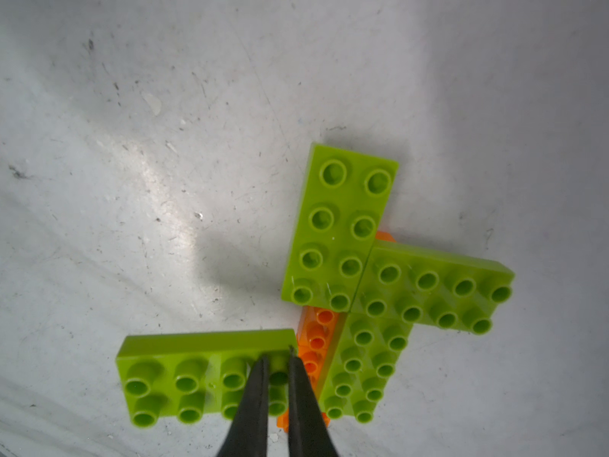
The spot at (568,35) — depth? Reply in plain English. Answer: Estimated at 4.2 in.
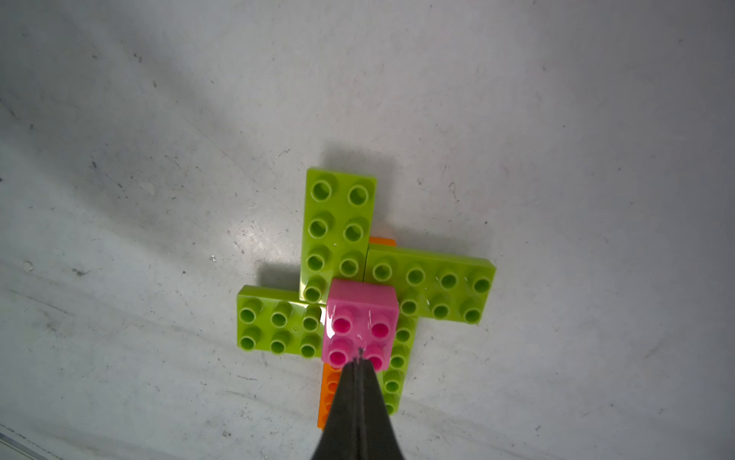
The spot at (501,378) — depth? Reply in plain English. Answer: Estimated at 6.7 in.
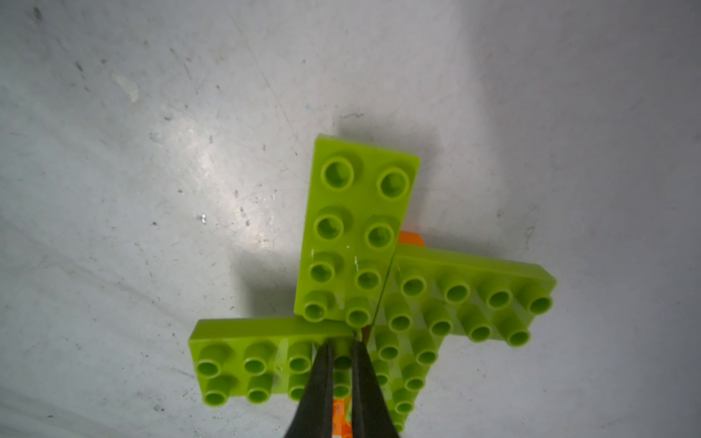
The spot at (257,420) — depth? Reply in plain English. Answer: Estimated at 6.1 in.
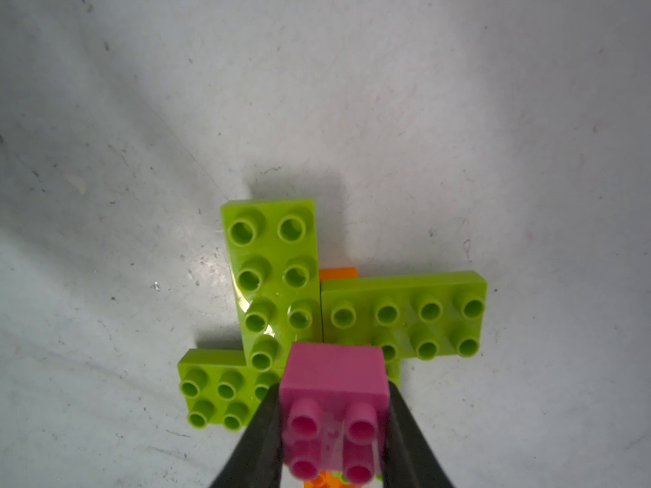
The spot at (606,207) — depth? Reply in plain English. Answer: Estimated at 4.5 in.
